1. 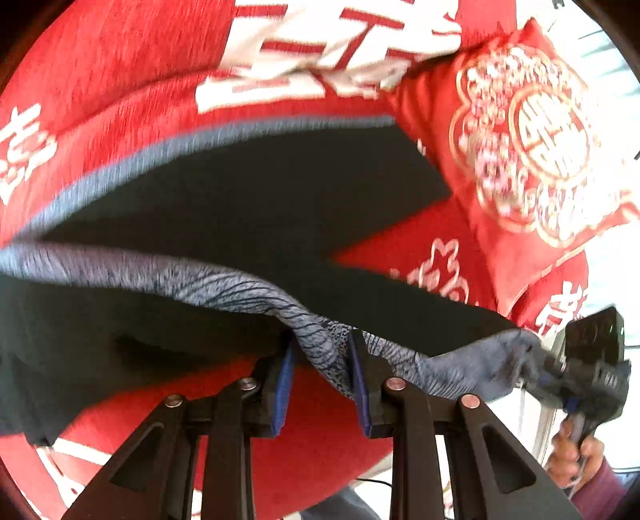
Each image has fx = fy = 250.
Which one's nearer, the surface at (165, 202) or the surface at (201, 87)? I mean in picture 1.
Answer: surface at (165, 202)
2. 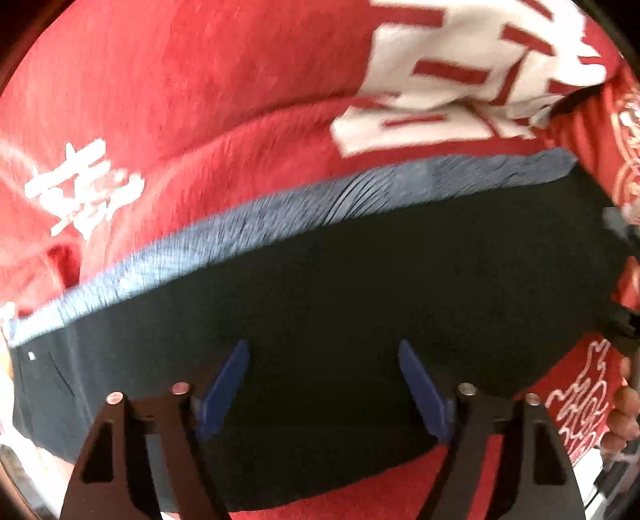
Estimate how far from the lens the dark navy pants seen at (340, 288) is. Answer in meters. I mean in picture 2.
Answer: 0.114
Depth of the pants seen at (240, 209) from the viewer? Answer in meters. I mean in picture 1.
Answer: 0.182
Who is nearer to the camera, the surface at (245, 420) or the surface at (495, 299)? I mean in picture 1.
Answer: surface at (245, 420)
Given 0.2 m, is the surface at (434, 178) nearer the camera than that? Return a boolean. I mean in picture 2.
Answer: true
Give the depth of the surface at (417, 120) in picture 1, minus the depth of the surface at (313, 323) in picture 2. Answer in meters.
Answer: 0.159
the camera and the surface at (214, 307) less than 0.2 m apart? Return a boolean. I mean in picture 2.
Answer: true
